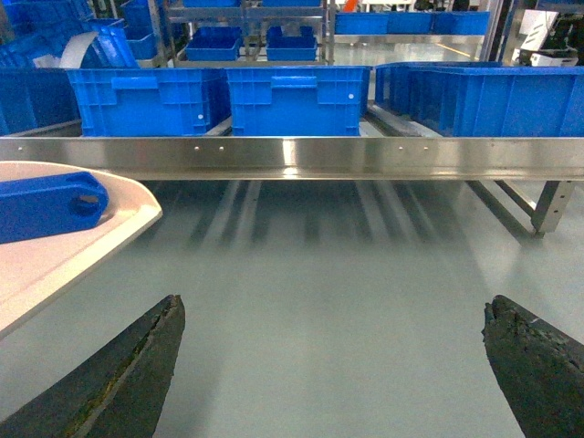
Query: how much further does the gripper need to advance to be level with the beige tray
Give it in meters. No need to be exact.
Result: 0.14 m
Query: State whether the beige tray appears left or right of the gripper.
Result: Left
